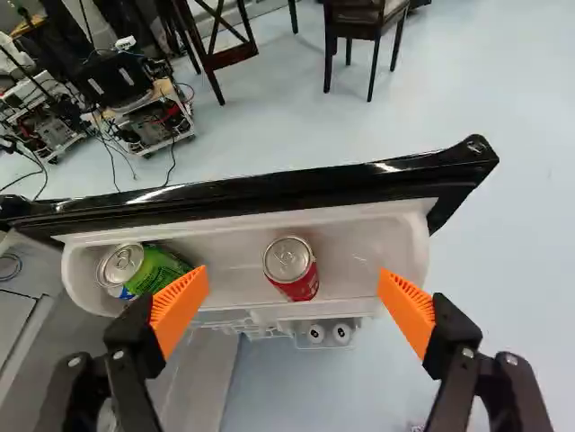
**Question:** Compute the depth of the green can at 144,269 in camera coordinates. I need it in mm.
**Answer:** Roughly 225 mm from the viewpoint.

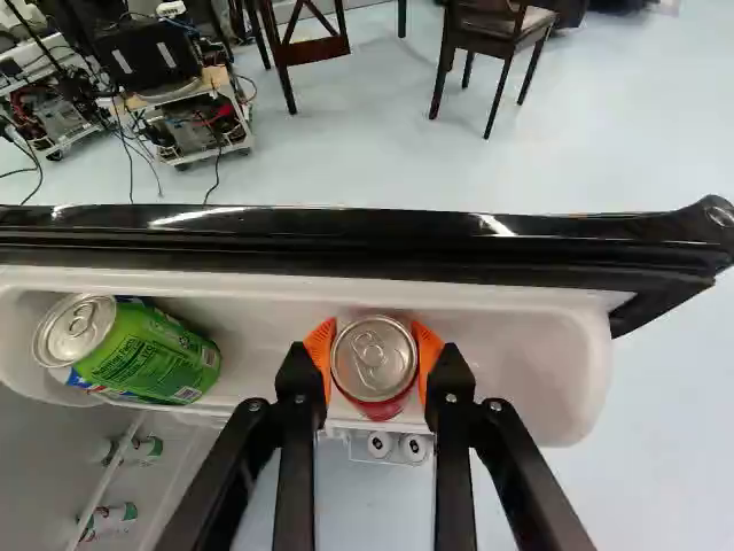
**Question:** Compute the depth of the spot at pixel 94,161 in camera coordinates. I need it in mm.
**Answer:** Roughly 1535 mm from the viewpoint.

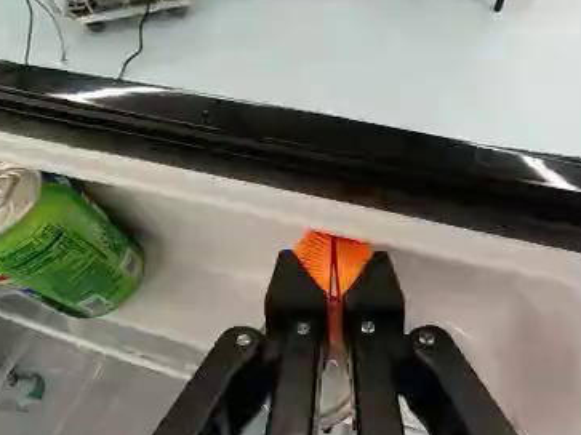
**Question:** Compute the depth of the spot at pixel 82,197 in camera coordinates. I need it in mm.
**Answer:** Roughly 264 mm from the viewpoint.

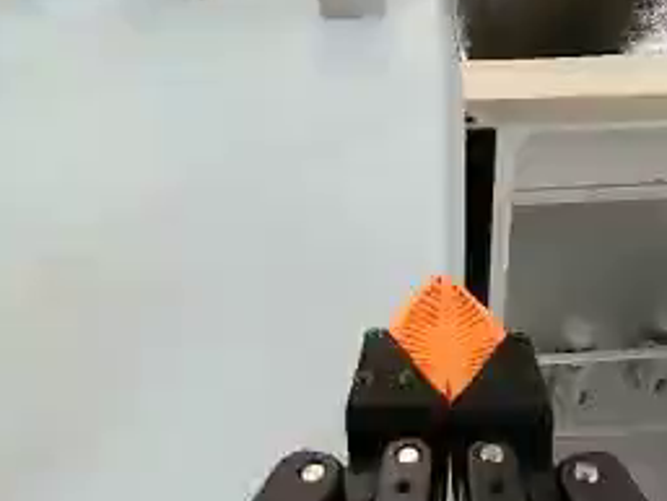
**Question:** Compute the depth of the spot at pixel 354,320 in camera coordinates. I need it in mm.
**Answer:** Roughly 1212 mm from the viewpoint.

